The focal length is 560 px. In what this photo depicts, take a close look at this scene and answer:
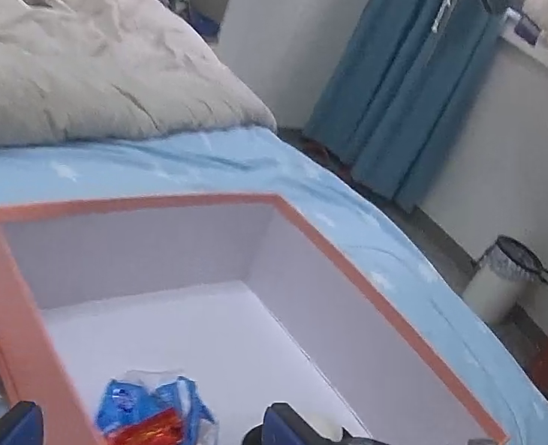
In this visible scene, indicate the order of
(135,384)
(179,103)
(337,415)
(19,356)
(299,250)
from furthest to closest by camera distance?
(179,103) → (299,250) → (337,415) → (135,384) → (19,356)

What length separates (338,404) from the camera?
528 mm

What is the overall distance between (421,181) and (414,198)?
0.082 meters

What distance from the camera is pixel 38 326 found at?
31.2 centimetres

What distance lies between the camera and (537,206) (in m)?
2.115

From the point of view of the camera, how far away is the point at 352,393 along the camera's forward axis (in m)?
0.524

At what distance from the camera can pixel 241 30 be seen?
6.556ft

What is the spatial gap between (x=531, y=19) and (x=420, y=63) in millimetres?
743

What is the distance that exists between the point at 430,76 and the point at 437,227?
662mm

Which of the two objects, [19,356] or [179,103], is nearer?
[19,356]

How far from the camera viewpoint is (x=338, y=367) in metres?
0.537

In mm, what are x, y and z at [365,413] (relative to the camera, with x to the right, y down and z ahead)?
(92, 178, 512)

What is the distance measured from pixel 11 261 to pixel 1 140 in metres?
0.348

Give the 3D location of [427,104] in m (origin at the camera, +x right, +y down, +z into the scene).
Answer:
(0.648, -0.490, 2.243)

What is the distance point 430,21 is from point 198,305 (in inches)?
77.46

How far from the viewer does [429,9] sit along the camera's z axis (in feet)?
7.053

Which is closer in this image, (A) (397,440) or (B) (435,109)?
(A) (397,440)

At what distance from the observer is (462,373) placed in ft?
2.238

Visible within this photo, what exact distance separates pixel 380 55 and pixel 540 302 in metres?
1.224

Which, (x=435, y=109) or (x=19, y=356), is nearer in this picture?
(x=19, y=356)

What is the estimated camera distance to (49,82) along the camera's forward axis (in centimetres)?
67.3

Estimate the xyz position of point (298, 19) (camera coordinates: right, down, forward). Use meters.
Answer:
(0.122, -0.801, 2.136)

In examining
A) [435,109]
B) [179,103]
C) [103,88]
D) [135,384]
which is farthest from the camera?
[435,109]
